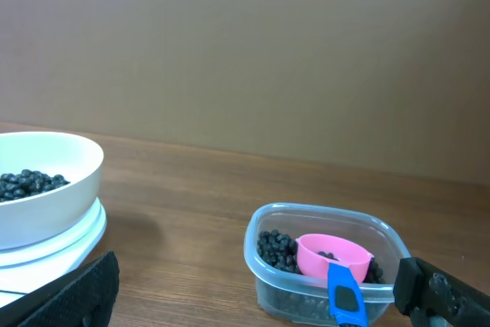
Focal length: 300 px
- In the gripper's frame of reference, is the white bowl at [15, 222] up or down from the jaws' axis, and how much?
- 0.080 m down
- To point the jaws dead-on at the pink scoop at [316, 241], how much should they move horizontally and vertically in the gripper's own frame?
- 0.059 m right, then 0.143 m down
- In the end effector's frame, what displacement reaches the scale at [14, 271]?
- 0.231 m left, then 0.133 m down, then 0.131 m forward
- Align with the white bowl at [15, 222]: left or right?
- left
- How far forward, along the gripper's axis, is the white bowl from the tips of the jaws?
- 0.133 m
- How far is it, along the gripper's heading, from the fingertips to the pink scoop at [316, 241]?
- 0.189 m
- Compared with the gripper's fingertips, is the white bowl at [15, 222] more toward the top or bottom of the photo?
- top
